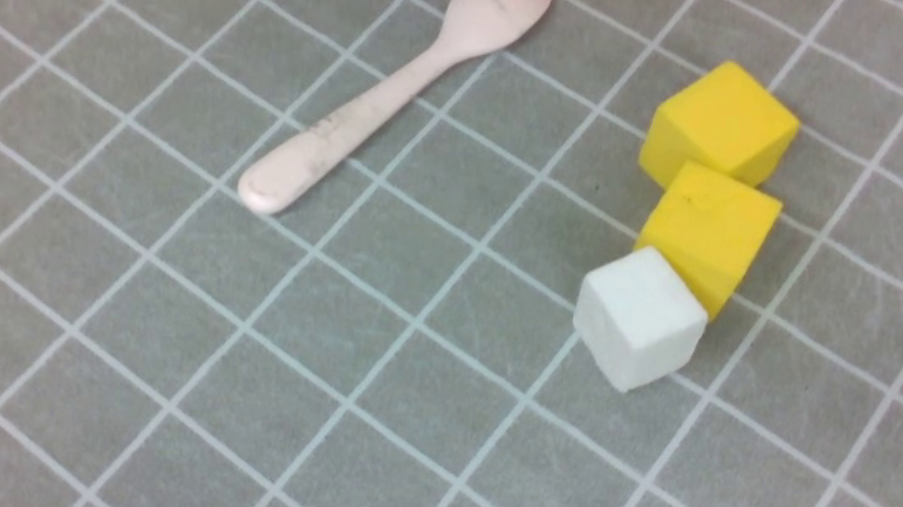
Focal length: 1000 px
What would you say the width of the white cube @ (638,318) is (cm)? 4.1 cm
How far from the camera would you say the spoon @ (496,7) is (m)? 0.419 m
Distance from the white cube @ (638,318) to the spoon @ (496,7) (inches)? 6.4 in
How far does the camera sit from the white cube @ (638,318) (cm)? 33.1 cm
